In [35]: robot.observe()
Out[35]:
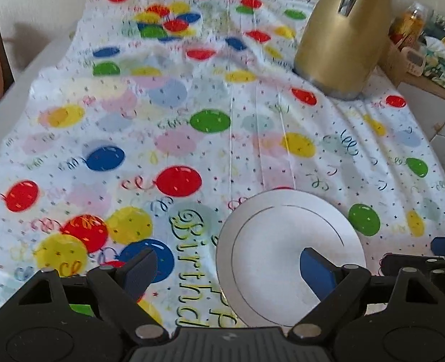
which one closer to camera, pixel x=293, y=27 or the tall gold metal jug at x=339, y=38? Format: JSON {"result": "tall gold metal jug at x=339, y=38"}
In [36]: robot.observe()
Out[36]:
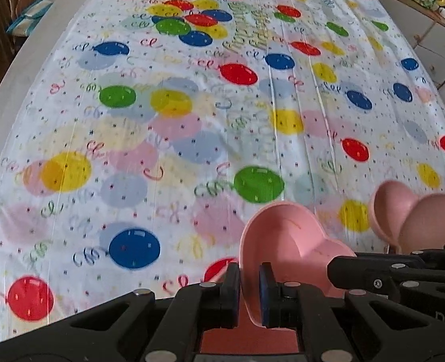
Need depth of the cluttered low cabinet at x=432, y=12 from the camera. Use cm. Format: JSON {"result_cm": 80.2}
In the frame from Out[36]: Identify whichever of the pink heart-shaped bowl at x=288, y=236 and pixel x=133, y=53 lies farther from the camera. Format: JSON {"result": "pixel x=133, y=53"}
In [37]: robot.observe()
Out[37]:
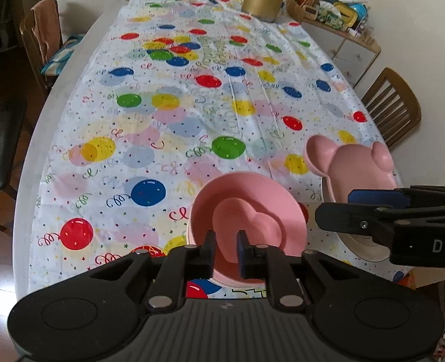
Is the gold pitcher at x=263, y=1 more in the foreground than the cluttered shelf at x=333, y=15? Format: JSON {"result": true}
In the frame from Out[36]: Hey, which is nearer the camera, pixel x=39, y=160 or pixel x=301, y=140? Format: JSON {"result": "pixel x=39, y=160"}
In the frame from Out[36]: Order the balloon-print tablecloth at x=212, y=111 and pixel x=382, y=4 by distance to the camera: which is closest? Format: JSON {"result": "balloon-print tablecloth at x=212, y=111"}
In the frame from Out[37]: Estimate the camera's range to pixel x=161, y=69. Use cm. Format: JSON {"result_cm": 41.0}
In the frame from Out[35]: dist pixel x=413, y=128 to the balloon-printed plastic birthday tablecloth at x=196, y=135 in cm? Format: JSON {"result_cm": 39.4}
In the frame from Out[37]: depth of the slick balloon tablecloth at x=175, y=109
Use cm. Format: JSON {"result_cm": 36.2}
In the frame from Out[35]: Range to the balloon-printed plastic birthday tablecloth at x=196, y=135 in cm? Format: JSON {"result_cm": 32.6}
